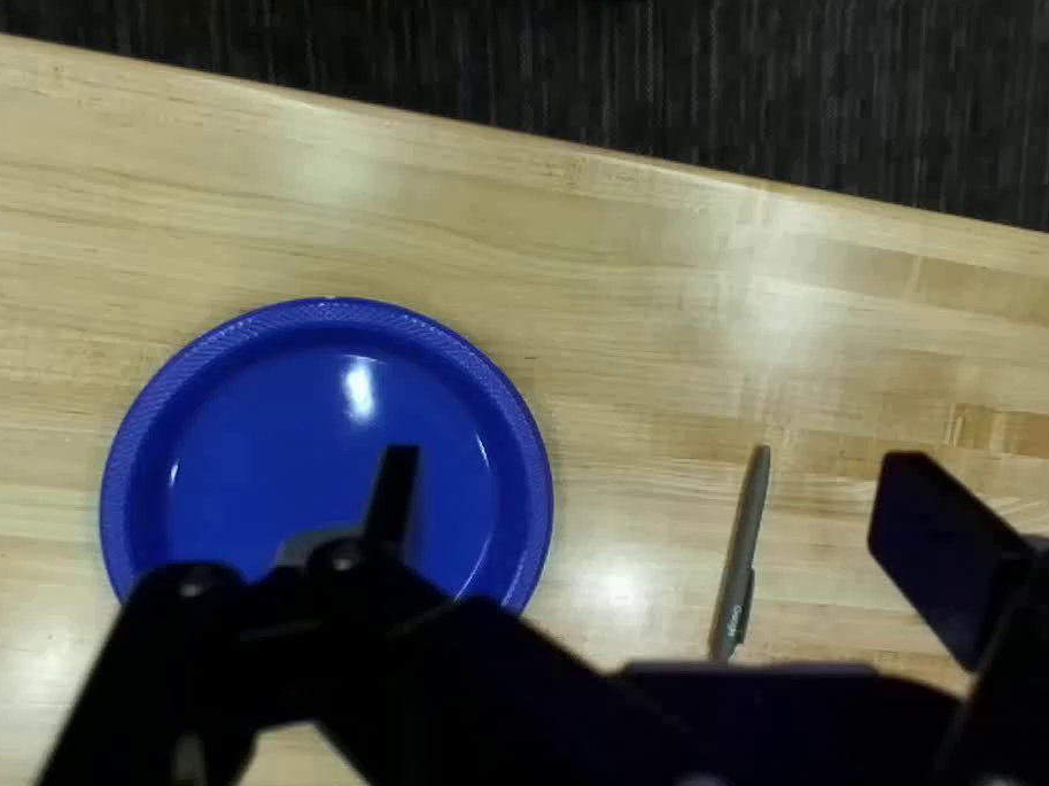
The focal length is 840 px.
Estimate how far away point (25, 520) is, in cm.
42.0
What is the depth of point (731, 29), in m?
1.447
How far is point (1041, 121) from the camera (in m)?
1.586
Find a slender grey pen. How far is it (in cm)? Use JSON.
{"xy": [733, 604], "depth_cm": 48.9}
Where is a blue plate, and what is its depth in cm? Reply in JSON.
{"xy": [320, 380], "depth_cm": 43.0}
